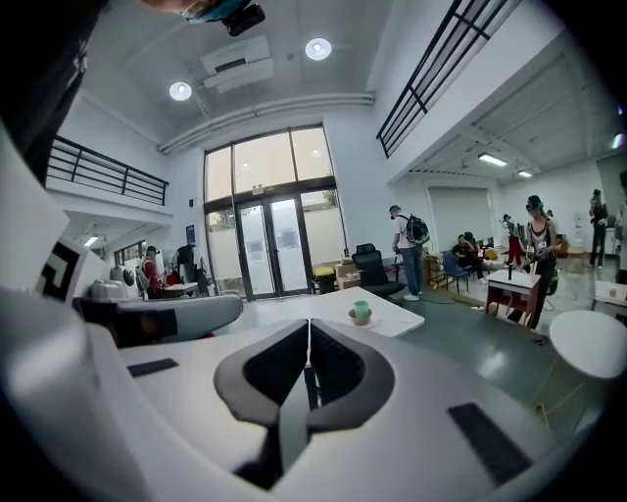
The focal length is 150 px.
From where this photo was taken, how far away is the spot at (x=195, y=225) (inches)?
124.8 in
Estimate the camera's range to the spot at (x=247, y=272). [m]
3.485 m
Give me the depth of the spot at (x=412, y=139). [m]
1.905 m
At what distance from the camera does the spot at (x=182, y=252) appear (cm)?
283.2 cm
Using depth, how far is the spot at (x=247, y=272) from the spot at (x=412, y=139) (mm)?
4427 mm
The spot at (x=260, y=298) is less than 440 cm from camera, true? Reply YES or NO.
YES
